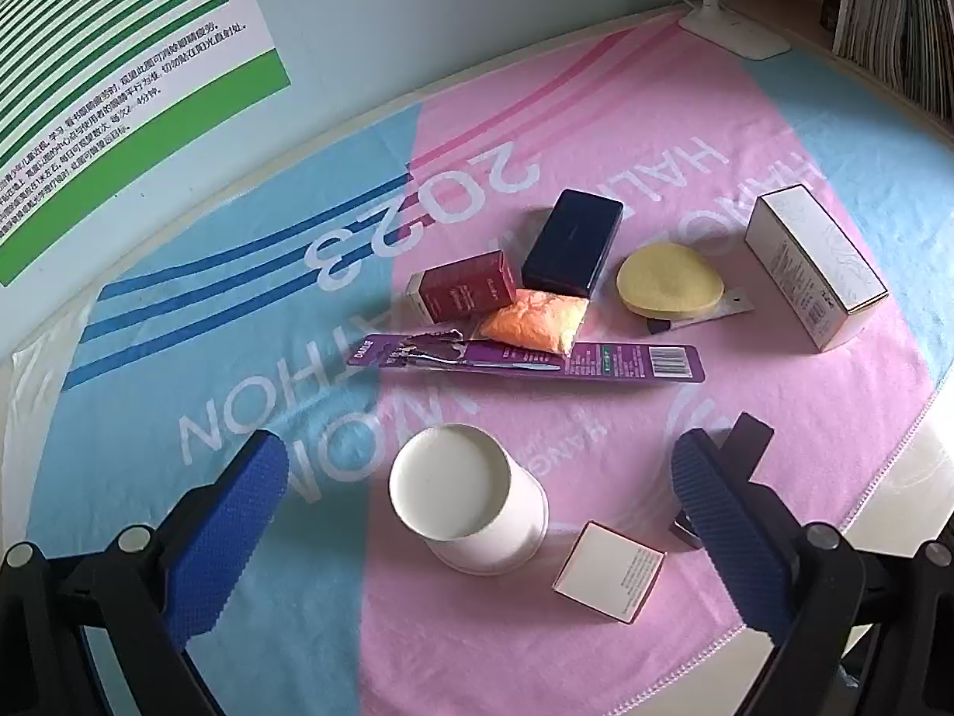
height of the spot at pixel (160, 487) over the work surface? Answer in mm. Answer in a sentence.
It's 0 mm up.
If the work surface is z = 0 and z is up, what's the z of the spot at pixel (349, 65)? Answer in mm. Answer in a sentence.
Its height is 60 mm.
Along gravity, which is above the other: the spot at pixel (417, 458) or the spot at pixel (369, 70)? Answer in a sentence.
The spot at pixel (417, 458) is higher.
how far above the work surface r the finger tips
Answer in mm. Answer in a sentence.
I'd estimate 149 mm.
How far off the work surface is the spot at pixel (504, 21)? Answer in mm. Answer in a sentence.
It's 39 mm up.
